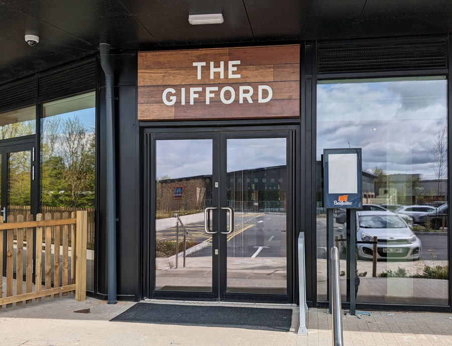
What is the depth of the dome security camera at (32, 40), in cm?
508.6
